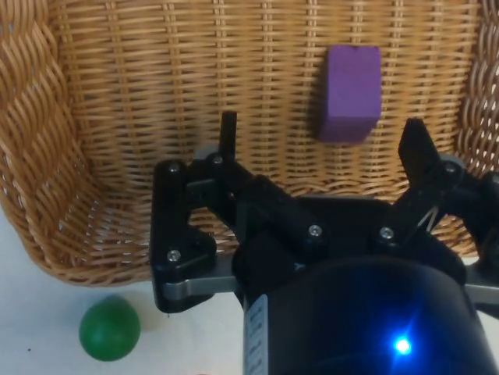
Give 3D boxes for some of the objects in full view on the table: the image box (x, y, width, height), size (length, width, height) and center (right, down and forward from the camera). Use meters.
green ball: [80, 296, 60, 65]; [0.041, 0.032, 0.039]; [-0.103, 0.101, 0.355] m

